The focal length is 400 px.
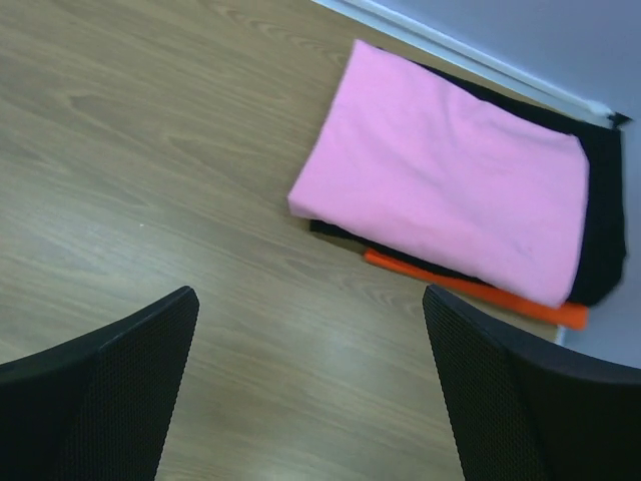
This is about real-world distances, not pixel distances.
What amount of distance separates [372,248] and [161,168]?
0.221m

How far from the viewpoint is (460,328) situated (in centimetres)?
11.2

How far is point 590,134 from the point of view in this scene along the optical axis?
1.369ft

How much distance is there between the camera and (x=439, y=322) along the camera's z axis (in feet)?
0.434

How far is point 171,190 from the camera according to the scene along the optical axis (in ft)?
1.268

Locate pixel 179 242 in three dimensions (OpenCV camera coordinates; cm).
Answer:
(-13.6, -0.1, 37.5)

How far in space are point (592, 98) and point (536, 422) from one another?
0.562 m

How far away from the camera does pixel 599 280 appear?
362 millimetres

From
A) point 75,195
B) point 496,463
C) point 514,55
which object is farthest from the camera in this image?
point 514,55

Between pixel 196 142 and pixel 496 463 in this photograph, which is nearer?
pixel 496 463

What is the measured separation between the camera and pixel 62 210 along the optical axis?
1.206 feet

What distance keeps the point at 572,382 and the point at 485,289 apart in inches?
13.66

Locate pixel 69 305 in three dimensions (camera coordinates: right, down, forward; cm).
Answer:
(-22.5, 5.5, 34.8)

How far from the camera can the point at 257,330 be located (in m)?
0.365

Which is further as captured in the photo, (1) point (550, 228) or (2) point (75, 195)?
(2) point (75, 195)

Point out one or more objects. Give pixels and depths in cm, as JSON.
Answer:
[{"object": "orange-red t-shirt", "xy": [480, 291], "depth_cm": 38.9}, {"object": "black t-shirt", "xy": [603, 235], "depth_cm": 37.1}, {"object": "pink t-shirt", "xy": [451, 180], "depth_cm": 35.5}]

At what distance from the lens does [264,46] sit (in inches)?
17.43

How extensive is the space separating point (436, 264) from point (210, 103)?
282 mm
